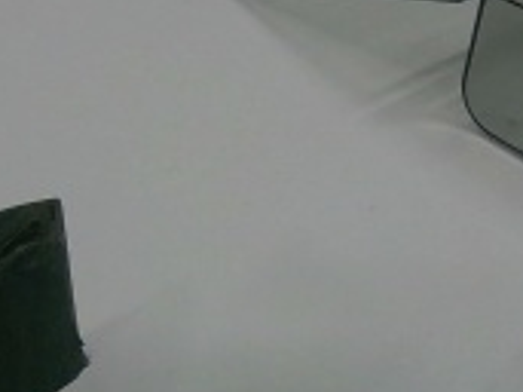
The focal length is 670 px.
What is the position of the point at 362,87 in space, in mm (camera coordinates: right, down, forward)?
(35, -38, 228)

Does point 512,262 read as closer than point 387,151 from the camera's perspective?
Yes

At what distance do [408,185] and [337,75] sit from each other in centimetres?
6.1

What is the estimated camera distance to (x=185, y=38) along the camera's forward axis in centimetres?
25.0

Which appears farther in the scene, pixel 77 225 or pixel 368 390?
pixel 77 225

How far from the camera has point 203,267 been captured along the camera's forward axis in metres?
0.17

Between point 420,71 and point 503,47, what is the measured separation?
4.9 cm

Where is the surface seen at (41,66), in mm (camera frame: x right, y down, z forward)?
(-73, -44, 233)

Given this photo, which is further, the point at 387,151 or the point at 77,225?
the point at 387,151

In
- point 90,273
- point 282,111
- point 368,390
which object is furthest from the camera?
point 282,111

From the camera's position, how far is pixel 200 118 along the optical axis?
0.697 feet

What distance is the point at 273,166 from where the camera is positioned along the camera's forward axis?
196 mm

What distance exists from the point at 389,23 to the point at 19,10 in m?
0.14

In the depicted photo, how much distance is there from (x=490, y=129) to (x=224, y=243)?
0.10m

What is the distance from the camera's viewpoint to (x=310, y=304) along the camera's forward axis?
158 millimetres

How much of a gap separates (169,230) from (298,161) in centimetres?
4.6

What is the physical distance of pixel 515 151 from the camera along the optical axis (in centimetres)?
20.3

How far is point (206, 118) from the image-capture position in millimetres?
213

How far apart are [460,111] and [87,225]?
12.5 centimetres

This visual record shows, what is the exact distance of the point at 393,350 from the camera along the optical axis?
0.15m

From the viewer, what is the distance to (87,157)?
7.76 inches

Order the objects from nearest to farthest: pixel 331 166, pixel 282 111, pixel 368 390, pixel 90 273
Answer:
pixel 368 390 < pixel 90 273 < pixel 331 166 < pixel 282 111

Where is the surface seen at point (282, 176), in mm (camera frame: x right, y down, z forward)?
(7, -6, 193)
